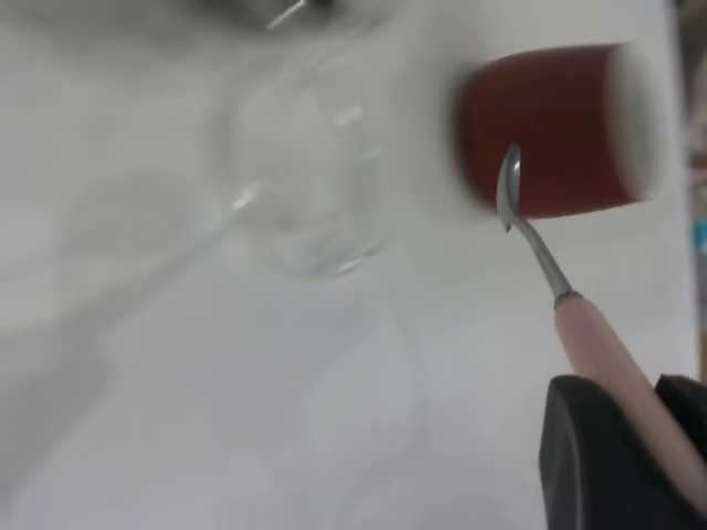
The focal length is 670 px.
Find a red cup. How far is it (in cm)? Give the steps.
Pixel: (570, 105)
Edges: (458, 144), (648, 120)
Size in the image = √((648 − 458)² + (144 − 120)²) = 192 px
True size ≈ 10.0 cm
Depth = focal length × true size ÷ size in the image = 670 × 10.0 ÷ 192 = 34.9 cm
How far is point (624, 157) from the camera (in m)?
0.330
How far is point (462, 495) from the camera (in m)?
0.382
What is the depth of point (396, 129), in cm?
34.0
